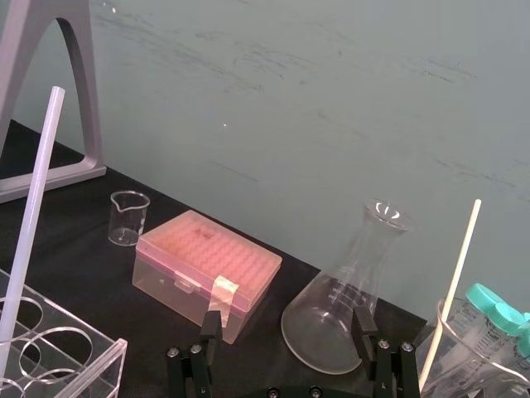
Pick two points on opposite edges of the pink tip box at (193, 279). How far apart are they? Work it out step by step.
Actual size ≈ 9.2 cm
Endpoints: (175, 310), (224, 228)
Size in pixels = sqrt((224 - 175)^2 + (310 - 228)^2) = 96 px
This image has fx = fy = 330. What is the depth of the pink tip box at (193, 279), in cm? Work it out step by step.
Distance = focal length * actual size / size in pixels = 330 * 9.2 / 96 = 31.6 cm
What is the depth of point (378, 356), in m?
0.15
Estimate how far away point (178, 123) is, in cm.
72.3
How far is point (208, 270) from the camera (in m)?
0.28
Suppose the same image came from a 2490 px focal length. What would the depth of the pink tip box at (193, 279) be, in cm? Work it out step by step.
Distance = focal length * actual size / size in pixels = 2490 * 9.2 / 96 = 238.6 cm
